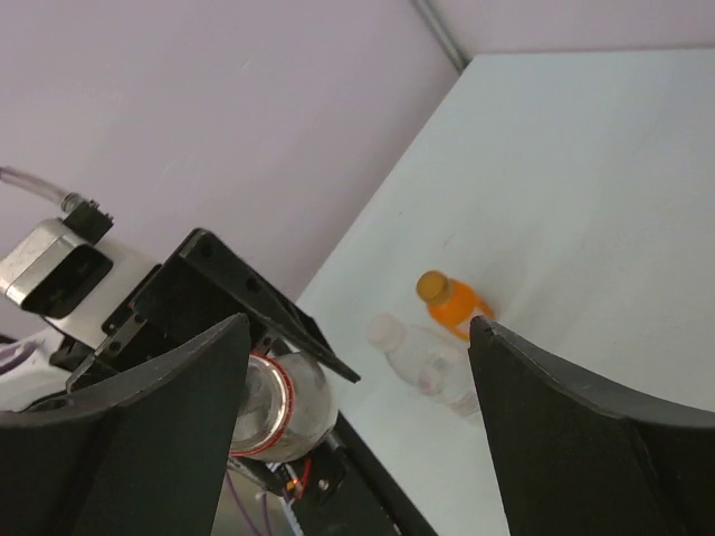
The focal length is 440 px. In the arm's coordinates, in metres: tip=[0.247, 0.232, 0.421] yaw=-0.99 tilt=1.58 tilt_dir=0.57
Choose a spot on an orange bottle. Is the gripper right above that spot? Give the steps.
Orange bottle: at (453, 302)
Where the gripper would land: (636, 513)
Error right in the picture ~ -0.101 m
Error up in the picture ~ 0.225 m
Picture right, in the arm's axes = (cos(yaw), sin(yaw)) = (cos(-0.99), sin(-0.99)) = (0.549, -0.836)
Picture up, in the arm's axes = (-sin(yaw), cos(yaw)) = (0.836, 0.549)
Move = error right * picture right + error up * picture up = -0.101 * (0.549, -0.836) + 0.225 * (0.836, 0.549) = (0.133, 0.208) m
Goal = tip + move = (0.247, 0.232) + (0.133, 0.208) = (0.380, 0.440) m
Distance to move = sqrt(0.133**2 + 0.208**2) = 0.247 m
Lined up (within 0.02 m)? 0.247 >= 0.02, so no
